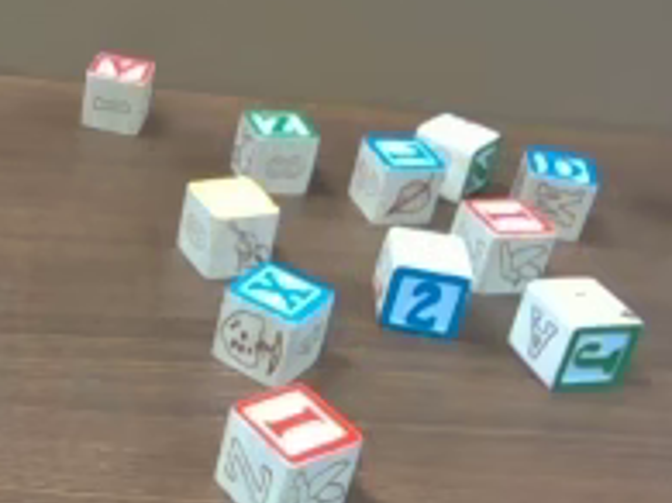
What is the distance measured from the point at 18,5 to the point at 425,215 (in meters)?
0.239

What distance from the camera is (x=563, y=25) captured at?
25.90 inches

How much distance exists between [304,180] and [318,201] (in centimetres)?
1.2

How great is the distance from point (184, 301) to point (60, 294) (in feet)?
0.162

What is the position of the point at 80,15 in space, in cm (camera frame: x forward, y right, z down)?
(59.1, -13.7, -12.8)

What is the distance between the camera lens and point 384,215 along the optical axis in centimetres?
53.5

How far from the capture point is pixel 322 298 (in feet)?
1.346

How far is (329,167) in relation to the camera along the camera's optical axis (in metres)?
0.577

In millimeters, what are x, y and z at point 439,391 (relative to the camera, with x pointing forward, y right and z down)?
(435, 35, 51)

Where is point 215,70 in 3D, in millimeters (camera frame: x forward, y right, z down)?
(626, -68, -101)

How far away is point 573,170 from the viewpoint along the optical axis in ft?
1.810

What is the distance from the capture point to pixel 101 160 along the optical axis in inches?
20.96

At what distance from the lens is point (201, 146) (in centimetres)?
56.7

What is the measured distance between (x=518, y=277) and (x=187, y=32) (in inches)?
8.99

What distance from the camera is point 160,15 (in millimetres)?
602

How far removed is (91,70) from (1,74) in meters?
0.075

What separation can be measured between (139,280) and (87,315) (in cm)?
3.6

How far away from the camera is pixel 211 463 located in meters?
0.369
